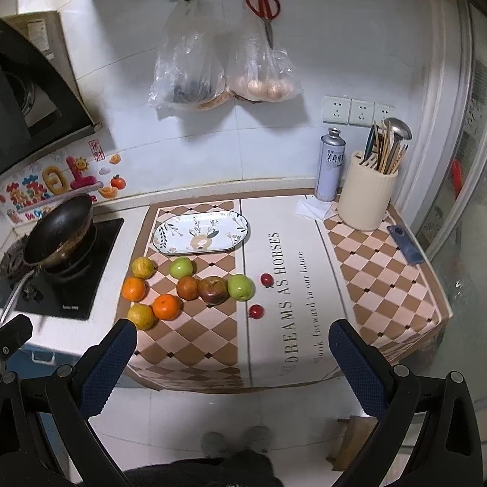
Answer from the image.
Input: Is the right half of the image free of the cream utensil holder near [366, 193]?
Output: no
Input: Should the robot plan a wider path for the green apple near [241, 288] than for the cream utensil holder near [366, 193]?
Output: no
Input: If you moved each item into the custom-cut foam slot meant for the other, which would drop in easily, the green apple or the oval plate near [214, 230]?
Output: the green apple
